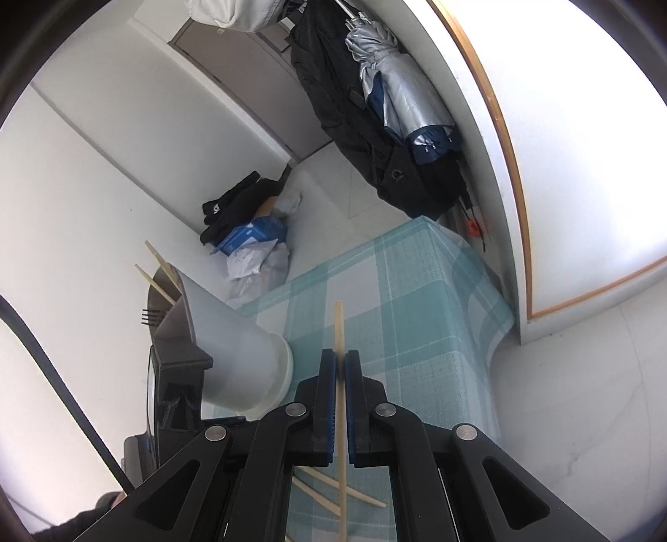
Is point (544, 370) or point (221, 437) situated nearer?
point (221, 437)

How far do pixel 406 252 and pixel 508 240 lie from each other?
0.143 m

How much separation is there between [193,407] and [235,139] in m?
2.319

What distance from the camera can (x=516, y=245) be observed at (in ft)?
0.847

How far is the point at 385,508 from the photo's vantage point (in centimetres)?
12.7

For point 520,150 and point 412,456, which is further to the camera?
point 520,150

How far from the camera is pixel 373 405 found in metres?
0.078

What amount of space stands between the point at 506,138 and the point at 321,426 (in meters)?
0.244

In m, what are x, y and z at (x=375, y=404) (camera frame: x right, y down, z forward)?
(0.014, 0.044, 0.078)

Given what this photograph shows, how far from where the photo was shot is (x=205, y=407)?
0.347 meters

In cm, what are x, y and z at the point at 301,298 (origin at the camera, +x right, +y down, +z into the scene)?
(-4.3, 3.7, 35.2)

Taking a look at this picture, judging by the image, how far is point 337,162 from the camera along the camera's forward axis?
1.818m

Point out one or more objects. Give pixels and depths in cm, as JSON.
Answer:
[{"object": "white cup", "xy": [245, 360], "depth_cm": 23.3}, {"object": "fork", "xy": [150, 318], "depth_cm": 25.4}]

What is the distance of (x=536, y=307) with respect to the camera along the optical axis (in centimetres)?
34.9

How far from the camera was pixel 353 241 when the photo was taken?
3.635ft

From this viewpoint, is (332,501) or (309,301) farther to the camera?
(309,301)

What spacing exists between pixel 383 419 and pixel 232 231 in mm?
1338

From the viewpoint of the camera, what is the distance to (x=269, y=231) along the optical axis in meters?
1.428
